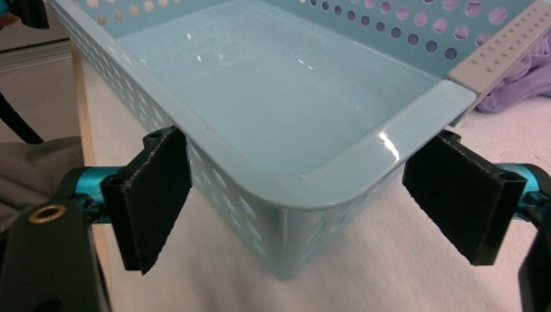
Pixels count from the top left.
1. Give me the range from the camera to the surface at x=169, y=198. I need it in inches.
The camera is 3.3 in from the surface at x=169, y=198.
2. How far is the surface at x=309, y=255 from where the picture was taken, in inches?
Somewhere near 4.8 in.
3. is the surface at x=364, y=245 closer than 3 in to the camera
nope
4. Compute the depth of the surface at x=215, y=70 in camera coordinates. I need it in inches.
9.0 in.
